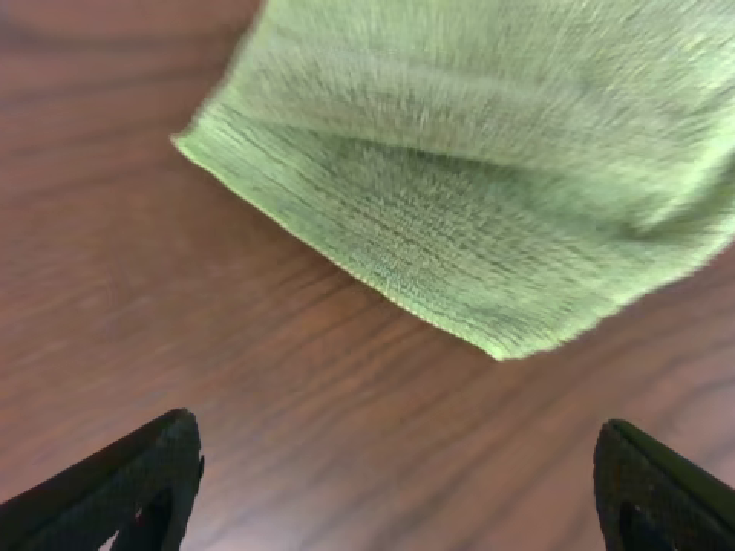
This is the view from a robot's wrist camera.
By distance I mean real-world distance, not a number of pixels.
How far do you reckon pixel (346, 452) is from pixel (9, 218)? 143 mm
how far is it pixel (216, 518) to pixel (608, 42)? 214 mm
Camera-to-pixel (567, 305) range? 169 mm
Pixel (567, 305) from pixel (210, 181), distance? 134 mm
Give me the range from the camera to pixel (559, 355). 178 mm
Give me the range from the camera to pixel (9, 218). 178 mm
